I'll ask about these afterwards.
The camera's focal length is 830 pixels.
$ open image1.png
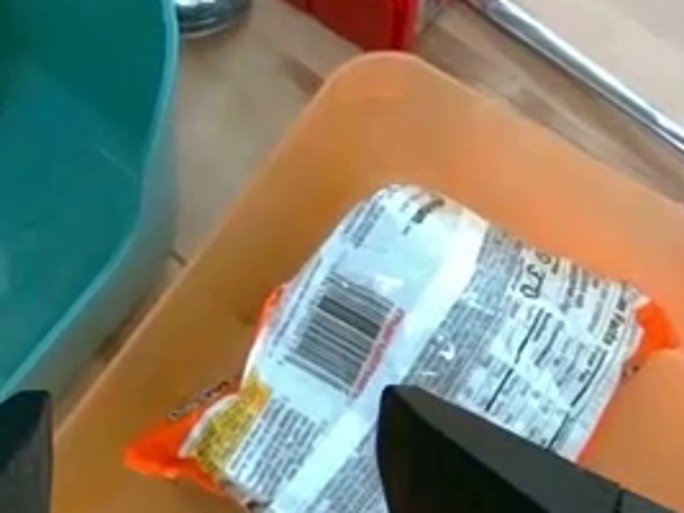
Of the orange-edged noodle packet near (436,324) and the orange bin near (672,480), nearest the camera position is the orange-edged noodle packet.
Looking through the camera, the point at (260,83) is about 32.0 cm away.
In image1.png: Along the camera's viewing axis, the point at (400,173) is 27.5 cm out.
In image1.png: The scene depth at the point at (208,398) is 24.4 cm.
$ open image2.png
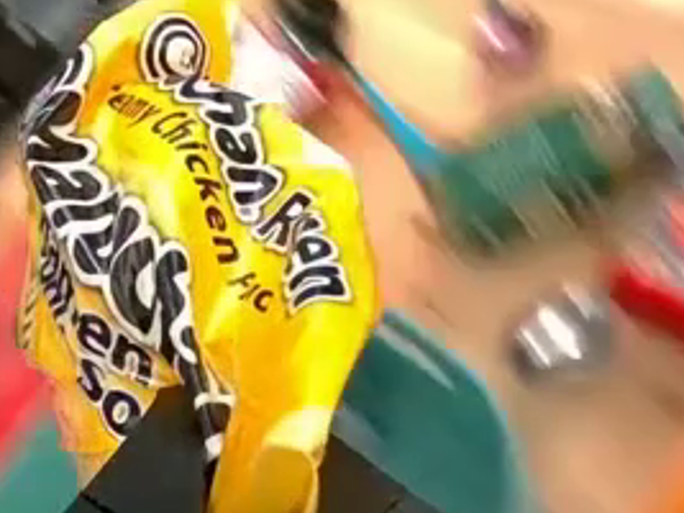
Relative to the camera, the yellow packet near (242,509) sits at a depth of 7.7 cm.
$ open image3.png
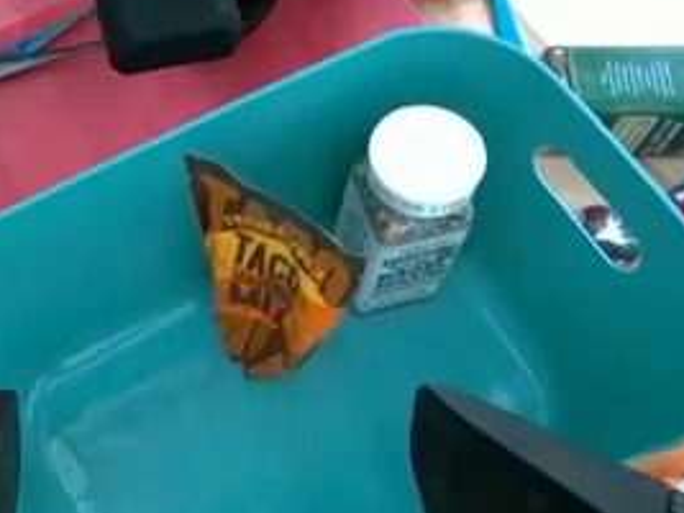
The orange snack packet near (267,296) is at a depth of 35.7 cm.
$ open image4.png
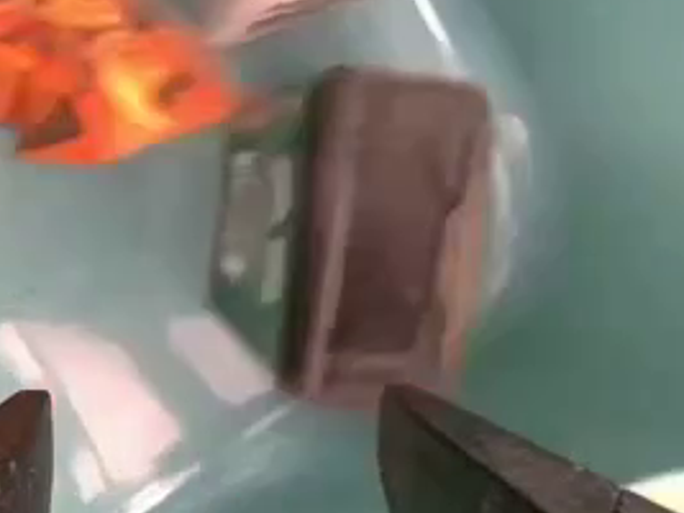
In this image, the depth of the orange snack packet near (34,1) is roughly 12.7 cm.
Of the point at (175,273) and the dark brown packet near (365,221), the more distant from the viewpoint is the point at (175,273).
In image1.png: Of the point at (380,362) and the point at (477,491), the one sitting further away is the point at (380,362).
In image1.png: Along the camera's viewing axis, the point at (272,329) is 24.8 cm out.
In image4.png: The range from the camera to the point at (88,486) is 21.2 cm.
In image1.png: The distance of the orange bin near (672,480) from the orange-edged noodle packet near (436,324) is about 9.6 cm.
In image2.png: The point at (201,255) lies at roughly 9.7 cm from the camera.
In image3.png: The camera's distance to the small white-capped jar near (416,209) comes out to 33.7 cm.
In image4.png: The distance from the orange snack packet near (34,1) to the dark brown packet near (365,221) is 6.5 cm.
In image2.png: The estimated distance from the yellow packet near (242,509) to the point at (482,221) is 32.6 cm.
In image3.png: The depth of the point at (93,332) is 38.5 cm.
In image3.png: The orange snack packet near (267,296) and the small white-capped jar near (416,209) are 7.1 cm apart.
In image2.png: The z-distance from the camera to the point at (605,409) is 36.9 cm.
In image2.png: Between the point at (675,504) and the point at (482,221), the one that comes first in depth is the point at (675,504).
